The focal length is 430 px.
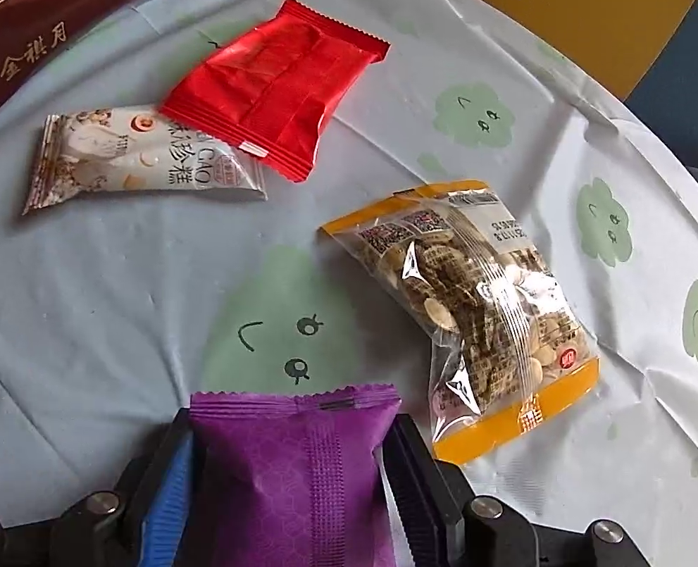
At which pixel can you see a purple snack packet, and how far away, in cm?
(297, 493), 8.9 cm

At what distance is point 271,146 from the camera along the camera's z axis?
0.484ft

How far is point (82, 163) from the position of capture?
0.123 meters

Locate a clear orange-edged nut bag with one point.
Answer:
(473, 303)

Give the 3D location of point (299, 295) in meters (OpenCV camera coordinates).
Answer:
(-0.016, 0.004, 0.141)

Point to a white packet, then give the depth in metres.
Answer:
(135, 165), 0.127 metres

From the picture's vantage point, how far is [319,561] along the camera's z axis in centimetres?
8.5

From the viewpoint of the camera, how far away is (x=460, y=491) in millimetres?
84

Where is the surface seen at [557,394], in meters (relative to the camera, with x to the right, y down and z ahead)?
(0.076, 0.038, 0.140)

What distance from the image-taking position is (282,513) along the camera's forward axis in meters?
0.086

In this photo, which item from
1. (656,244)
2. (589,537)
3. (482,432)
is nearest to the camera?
(589,537)

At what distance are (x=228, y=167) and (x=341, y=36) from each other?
108 millimetres

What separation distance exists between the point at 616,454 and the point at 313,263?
0.489ft

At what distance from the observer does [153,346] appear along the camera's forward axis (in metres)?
0.120

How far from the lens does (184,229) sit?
13.9 centimetres

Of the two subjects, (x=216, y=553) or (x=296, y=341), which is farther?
(x=296, y=341)

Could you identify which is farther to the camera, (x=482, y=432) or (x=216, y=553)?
(x=482, y=432)

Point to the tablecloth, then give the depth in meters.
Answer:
(86, 296), 0.119 meters

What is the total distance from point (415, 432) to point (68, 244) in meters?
0.125

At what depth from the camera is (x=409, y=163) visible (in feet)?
0.598
